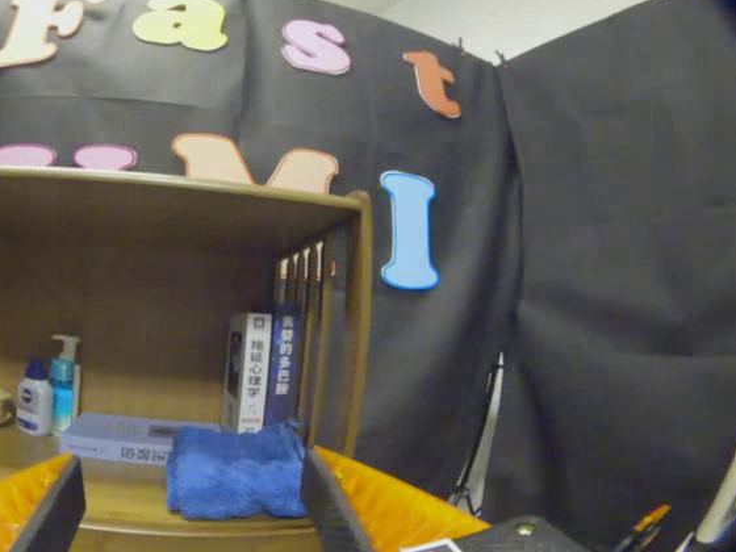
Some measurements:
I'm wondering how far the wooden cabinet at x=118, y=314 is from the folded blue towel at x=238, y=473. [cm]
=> 40.5cm
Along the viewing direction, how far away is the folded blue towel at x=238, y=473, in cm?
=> 36.9cm
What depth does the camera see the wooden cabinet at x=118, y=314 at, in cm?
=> 61.1cm
